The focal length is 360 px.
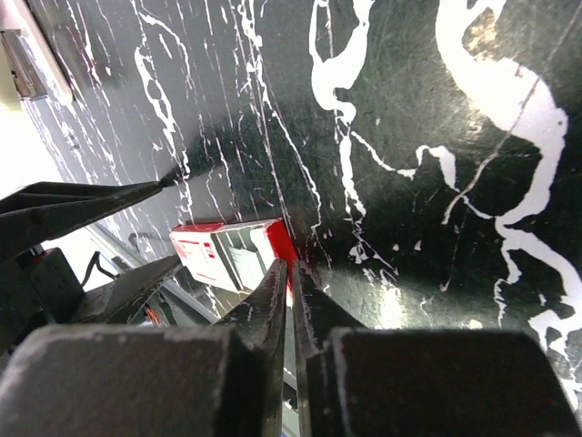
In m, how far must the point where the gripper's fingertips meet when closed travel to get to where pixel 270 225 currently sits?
0.020

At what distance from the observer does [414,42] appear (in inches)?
3.12

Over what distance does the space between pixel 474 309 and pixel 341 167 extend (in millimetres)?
57

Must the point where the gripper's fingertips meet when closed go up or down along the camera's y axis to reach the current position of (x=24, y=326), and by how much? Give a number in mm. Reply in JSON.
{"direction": "down", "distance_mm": 35}

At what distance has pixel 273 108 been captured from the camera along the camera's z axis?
12.5 centimetres

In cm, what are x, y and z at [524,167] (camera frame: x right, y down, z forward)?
(4.8, -1.1, 7.4)

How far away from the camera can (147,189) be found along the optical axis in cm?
23.3

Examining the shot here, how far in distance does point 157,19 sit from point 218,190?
82mm

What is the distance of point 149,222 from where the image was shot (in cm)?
32.1

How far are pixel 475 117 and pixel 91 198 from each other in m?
0.226

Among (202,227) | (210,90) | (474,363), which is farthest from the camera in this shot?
(202,227)

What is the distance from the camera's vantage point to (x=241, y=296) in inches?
9.15

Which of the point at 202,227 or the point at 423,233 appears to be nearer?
the point at 423,233

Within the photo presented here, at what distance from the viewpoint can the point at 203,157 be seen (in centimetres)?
18.2

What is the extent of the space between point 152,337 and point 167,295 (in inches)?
16.06

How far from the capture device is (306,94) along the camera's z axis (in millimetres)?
110

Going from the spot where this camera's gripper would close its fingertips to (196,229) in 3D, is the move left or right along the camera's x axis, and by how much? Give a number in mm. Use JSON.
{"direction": "left", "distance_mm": 56}

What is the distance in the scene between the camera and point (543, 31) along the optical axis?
6.2cm

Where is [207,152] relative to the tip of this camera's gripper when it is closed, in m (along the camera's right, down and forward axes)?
(-0.041, -0.054, 0.027)

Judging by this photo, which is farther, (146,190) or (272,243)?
(146,190)

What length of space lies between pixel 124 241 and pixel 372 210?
0.431m

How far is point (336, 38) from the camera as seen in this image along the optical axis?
9.3cm

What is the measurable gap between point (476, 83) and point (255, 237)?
0.355 ft

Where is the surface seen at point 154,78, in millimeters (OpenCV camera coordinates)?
(-73, -74, 184)

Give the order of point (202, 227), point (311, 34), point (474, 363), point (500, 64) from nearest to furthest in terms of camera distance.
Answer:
point (474, 363), point (500, 64), point (311, 34), point (202, 227)

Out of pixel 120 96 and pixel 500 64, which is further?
pixel 120 96

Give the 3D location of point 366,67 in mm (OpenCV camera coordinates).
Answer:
(18, -40, 91)
